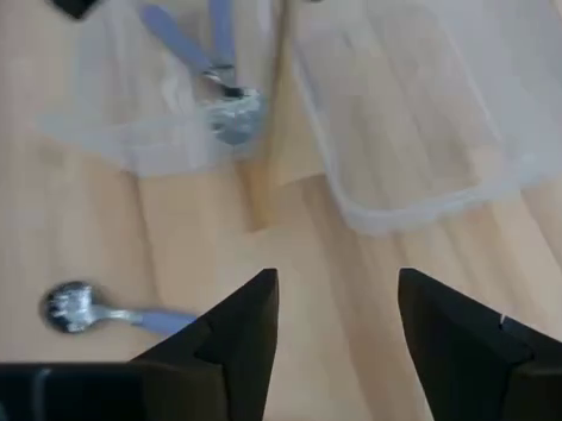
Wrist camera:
If a box is put right beside the silver spoon at (74, 308) on its right-hand side in the picture, is it horizontally closer to the lilac handle at (163, 322) than the silver spoon at (74, 308) is? Answer: yes
Gripper's trailing side when heading for the silver spoon at (74, 308), camera view: left or right? Answer: right
If the lilac handle at (163, 322) is the target, which direction of camera turn would worsen the aim, right or left? Answer: right
